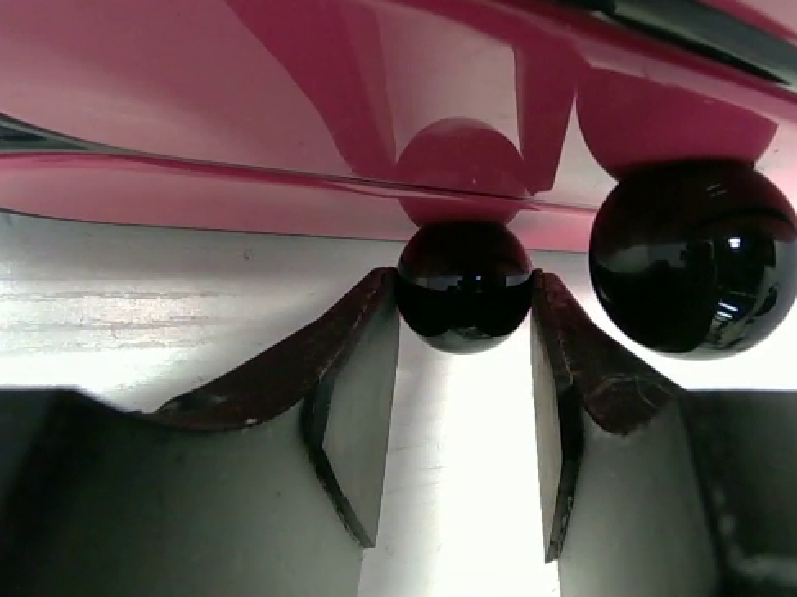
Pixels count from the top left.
(1) Compute the distance between the fingertips and the black knob seen at column 694, row 249. I need it in centimeters.
Solution: About 7.0 cm.
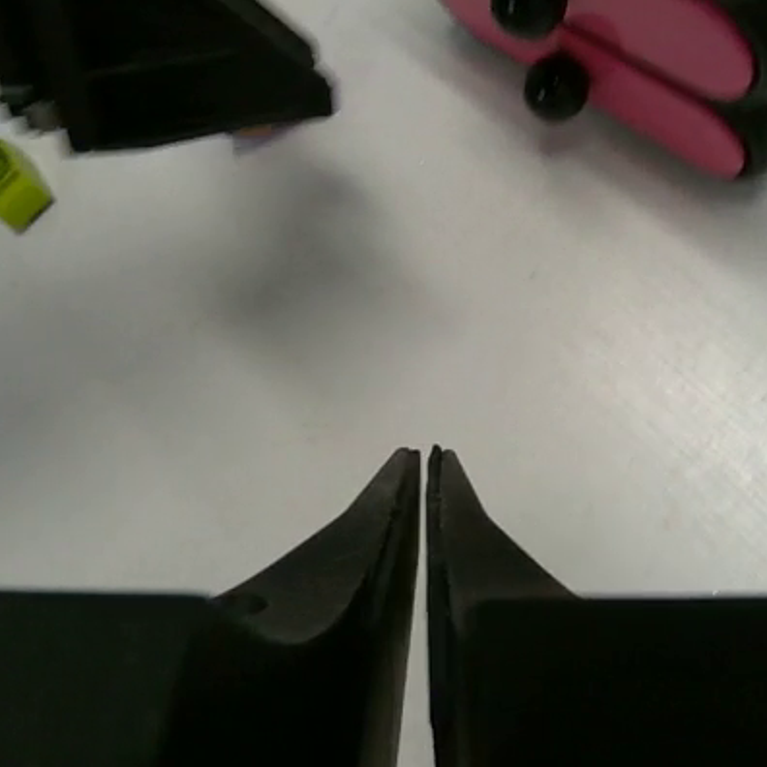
(2) Compute the distance between the fingertips and the small lime brick seen at column 12, row 186. I need it in centimeters.
Solution: About 42.8 cm.
